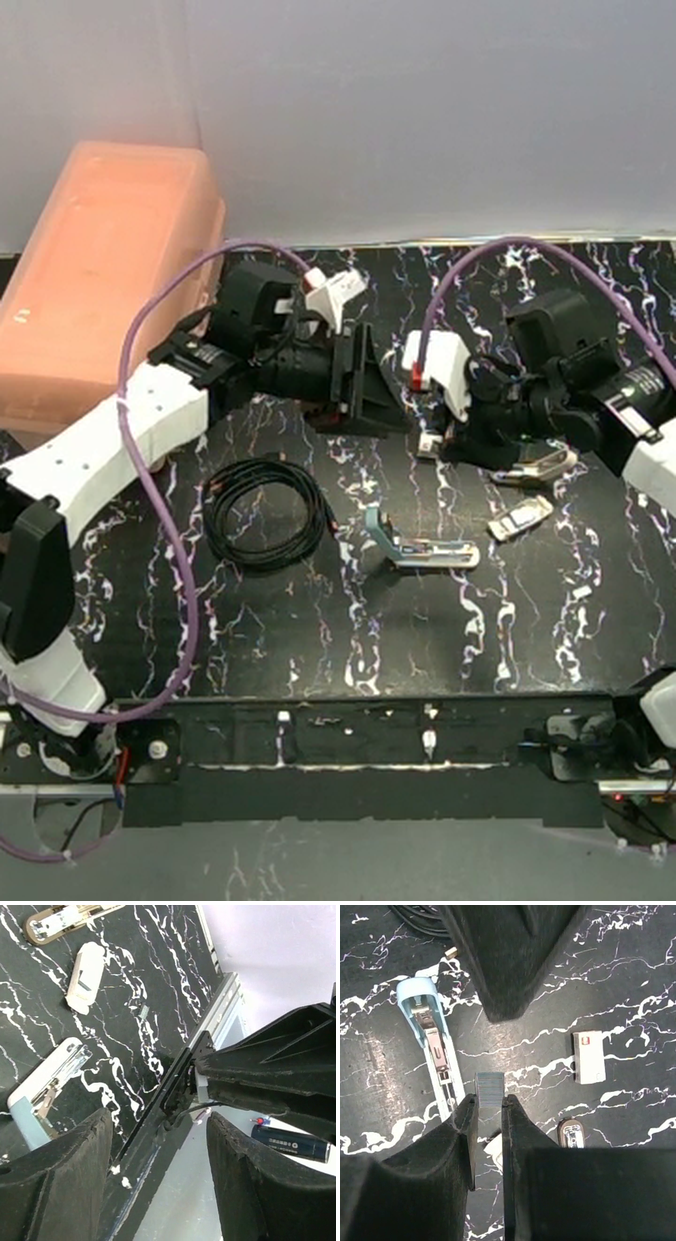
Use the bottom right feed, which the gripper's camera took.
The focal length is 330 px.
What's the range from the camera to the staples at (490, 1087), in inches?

5.7

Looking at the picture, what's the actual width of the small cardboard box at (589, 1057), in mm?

31

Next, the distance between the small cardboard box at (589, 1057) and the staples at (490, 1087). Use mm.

224

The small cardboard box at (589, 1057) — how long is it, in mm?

55

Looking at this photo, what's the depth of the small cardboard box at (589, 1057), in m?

0.346

